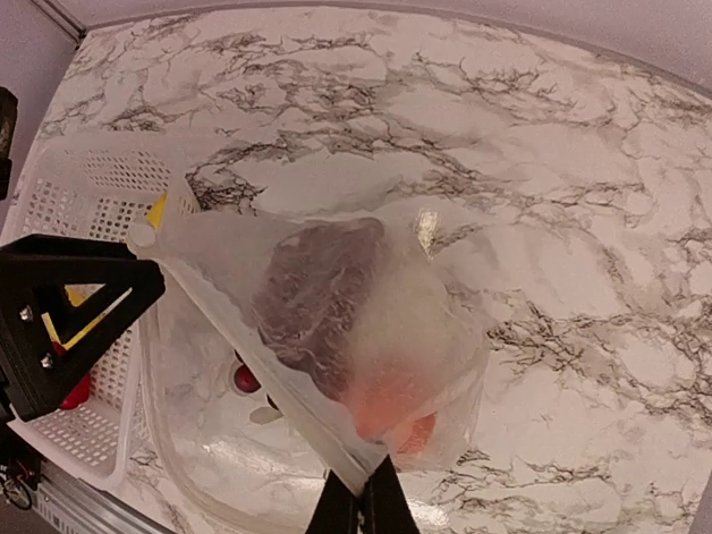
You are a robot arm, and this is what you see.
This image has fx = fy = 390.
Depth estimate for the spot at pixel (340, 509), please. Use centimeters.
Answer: 6.6 cm
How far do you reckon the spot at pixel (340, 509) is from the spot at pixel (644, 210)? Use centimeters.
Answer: 44.0 cm
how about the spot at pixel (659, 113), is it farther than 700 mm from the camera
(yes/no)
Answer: No
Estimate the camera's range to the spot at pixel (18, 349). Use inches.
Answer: 4.4 in
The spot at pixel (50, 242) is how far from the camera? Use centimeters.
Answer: 17.2 cm
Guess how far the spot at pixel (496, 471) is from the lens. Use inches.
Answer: 13.0 in
